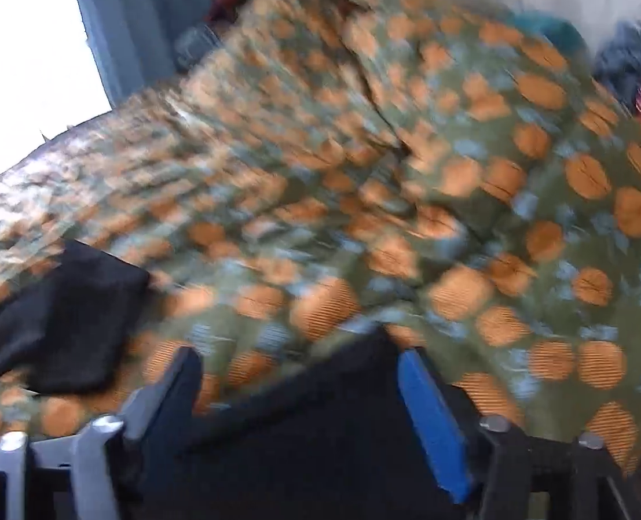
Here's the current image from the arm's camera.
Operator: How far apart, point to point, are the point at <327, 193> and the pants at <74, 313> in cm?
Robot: 28.7
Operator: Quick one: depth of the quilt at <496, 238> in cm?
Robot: 24.1
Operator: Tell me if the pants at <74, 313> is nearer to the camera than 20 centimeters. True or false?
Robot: false
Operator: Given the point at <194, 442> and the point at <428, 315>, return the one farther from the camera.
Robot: point at <428, 315>
